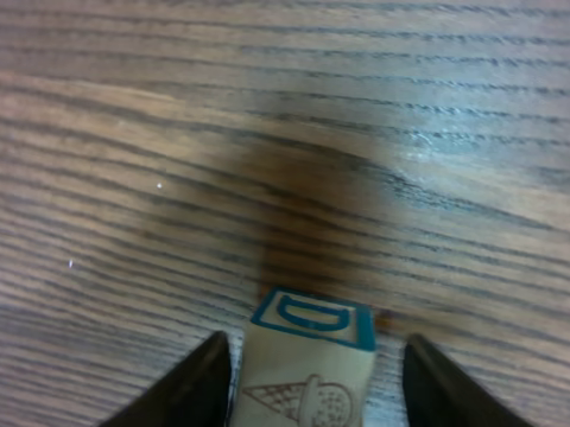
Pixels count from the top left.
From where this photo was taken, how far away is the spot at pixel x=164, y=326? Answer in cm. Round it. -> 12 cm
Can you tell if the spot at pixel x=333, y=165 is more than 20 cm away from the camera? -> no
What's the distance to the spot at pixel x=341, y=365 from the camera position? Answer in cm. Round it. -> 8 cm
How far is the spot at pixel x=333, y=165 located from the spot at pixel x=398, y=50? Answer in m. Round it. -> 0.04 m
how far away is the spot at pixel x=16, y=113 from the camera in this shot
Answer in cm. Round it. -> 12 cm
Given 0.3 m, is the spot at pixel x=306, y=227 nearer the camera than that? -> yes
